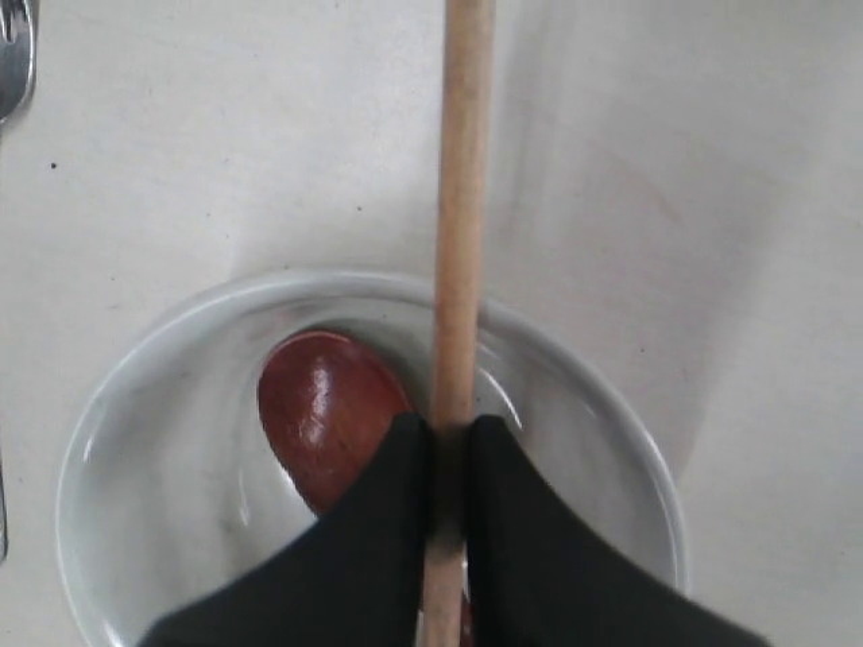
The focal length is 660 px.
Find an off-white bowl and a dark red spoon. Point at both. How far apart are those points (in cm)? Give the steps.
Off-white bowl: pixel (162, 406), depth ≈ 14.8 cm
Dark red spoon: pixel (324, 406), depth ≈ 15.8 cm
Difference in the image plane ≈ 3.4 cm
Depth difference = 15.8 - 14.8 = 1.0 cm
Straight-line distance = √(difference in the image plane² + depth difference²) = √(3.4² + 1.0²) = 3.5 cm
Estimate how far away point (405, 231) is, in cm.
16.9
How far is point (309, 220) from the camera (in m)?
0.171
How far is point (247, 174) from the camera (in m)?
0.170
